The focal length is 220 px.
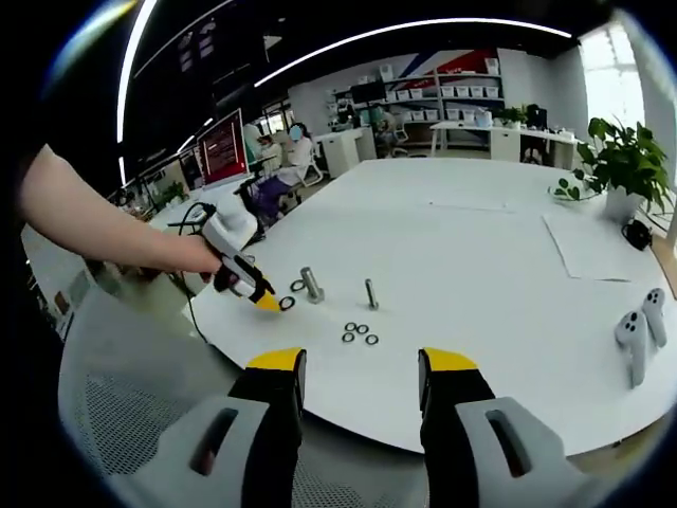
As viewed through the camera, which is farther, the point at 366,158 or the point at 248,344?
the point at 366,158

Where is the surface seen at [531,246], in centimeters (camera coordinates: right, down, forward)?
(38.7, -1.5, 37.6)

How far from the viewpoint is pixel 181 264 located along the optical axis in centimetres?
24.1

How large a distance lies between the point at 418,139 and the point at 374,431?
18.000 ft

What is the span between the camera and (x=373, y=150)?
3.95m

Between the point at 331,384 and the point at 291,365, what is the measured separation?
214 mm

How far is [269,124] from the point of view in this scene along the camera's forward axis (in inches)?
210.52

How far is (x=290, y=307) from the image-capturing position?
397mm

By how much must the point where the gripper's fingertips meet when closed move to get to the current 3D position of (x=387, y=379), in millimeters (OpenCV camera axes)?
(31, 106, 123)

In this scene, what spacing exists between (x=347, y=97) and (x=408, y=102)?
1521mm

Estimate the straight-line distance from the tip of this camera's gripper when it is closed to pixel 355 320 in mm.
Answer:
223

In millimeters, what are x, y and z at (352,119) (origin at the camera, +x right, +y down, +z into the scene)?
(-32, -2811, 4109)

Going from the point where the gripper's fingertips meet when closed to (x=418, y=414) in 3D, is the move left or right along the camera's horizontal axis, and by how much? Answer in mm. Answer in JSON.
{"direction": "right", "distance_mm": 63}

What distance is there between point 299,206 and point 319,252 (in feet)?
1.18

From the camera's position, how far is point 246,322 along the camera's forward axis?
1.260 ft

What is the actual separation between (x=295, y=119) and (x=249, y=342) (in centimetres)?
675.1

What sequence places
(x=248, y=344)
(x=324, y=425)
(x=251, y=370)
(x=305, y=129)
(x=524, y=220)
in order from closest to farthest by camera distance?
(x=251, y=370) → (x=324, y=425) → (x=248, y=344) → (x=524, y=220) → (x=305, y=129)

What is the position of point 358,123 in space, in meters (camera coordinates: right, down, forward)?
(0.077, -2.674, 4.075)

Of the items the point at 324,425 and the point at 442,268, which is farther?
the point at 442,268

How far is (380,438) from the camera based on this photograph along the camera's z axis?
0.612 ft

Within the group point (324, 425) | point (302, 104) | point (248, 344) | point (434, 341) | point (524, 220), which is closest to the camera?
point (324, 425)

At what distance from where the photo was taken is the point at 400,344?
29.1 cm

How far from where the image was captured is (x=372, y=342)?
304 millimetres

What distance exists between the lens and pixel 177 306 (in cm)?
174.1

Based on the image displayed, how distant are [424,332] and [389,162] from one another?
3.346 ft

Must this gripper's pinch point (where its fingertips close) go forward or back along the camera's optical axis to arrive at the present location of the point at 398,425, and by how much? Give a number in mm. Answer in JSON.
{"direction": "forward", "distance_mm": 69}

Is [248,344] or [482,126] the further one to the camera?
[482,126]
